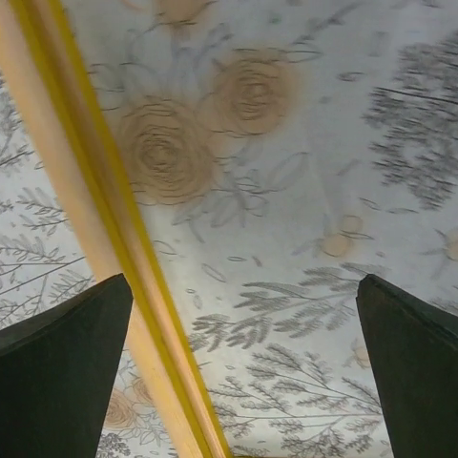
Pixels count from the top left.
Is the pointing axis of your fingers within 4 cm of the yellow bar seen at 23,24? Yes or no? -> no
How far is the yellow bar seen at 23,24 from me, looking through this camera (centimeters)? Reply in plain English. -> That's 14.1 cm.
